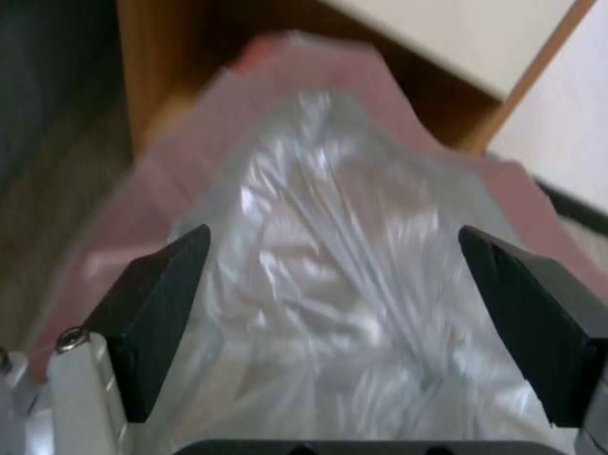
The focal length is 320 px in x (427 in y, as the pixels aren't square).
[request] Between the spot at <459, 47> and the spot at <7, 51>, how far is it?
A. 214 millimeters B. 2217 millimeters C. 466 millimeters D. 1017 millimeters
[reply] C.
[request] How far away does the spot at <590, 315> sit from the point where this was shot?
A. 40 millimeters B. 76 millimeters
[reply] B.
[request] What depth would a depth sensor at the camera report for the spot at <459, 47>?
A. 104 millimeters B. 275 millimeters C. 169 millimeters
[reply] B.
